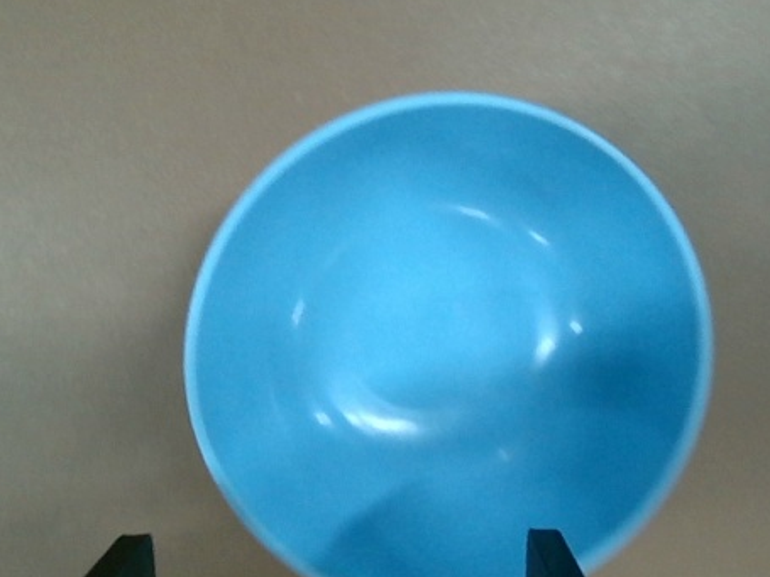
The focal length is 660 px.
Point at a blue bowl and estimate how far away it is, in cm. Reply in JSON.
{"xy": [449, 339], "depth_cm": 21.0}
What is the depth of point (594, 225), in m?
0.183
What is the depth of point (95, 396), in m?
0.213
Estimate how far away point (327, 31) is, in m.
0.206
